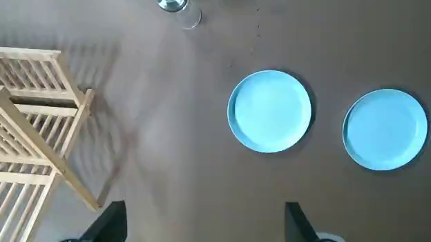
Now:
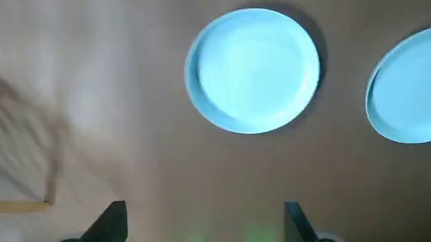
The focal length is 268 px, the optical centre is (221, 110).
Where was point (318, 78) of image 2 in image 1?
[310, 118]
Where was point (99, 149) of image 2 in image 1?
[154, 159]
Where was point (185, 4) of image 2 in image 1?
[231, 65]
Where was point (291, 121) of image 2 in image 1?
[291, 146]
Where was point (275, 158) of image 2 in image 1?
[281, 177]
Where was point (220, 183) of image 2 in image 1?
[239, 197]
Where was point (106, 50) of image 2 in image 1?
[178, 88]
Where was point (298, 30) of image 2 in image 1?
[297, 85]
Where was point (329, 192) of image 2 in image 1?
[322, 213]
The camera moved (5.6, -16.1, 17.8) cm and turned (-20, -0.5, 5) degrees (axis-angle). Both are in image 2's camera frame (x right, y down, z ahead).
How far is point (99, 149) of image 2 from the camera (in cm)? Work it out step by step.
In image 1: (154, 159)
Lens distortion: small
With the camera's turn undone = (154, 159) rotated by (20, 0.5, -5) degrees = (157, 70)
Shift in y = 70 - 149 = -79 px
Pixels from centre = 70 - 110 = -40 px
Depth = (focal length · move down - pixels from centre · move ahead) / shift = (268 · (-16.1) - (-40) · 17.8) / (-79) = (-4314.8 - (-712)) / (-79) = -3602.8 / (-79) = 45.6 cm
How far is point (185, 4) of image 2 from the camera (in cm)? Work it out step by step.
In image 1: (231, 65)
Lens distortion: small
With the camera's turn undone = (231, 65) rotated by (20, 0.5, -5) degrees = (226, -43)
Shift in y = -43 - 4 = -47 px
Pixels from centre = -43 - 110 = -153 px
Depth = (focal length · move down - pixels from centre · move ahead) / shift = (268 · (-16.1) - (-153) · 17.8) / (-47) = (-4314.8 - (-2723.4)) / (-47) = -1591.4 / (-47) = 33.9 cm
